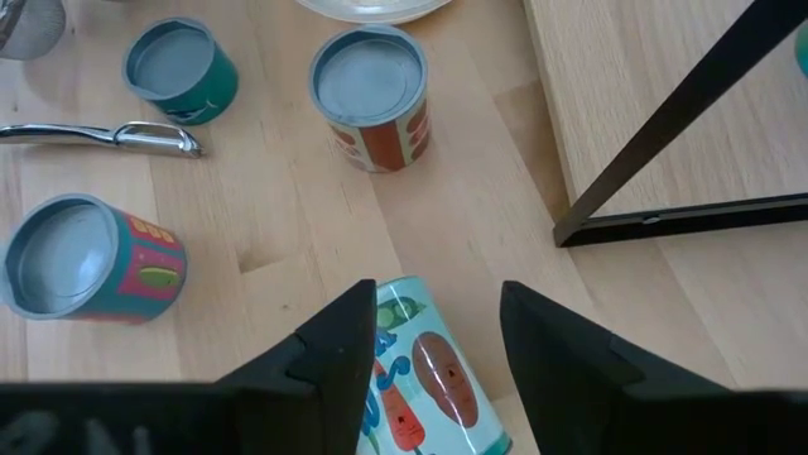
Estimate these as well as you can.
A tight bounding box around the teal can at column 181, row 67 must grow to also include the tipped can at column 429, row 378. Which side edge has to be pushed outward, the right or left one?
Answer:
right
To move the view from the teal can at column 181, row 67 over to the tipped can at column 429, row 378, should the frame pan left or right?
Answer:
right
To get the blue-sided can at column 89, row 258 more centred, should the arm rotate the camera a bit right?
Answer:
no
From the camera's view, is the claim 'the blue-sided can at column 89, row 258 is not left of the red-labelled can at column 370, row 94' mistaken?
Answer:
yes
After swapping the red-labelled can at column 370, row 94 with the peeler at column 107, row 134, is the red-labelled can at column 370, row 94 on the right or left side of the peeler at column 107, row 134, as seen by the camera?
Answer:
left
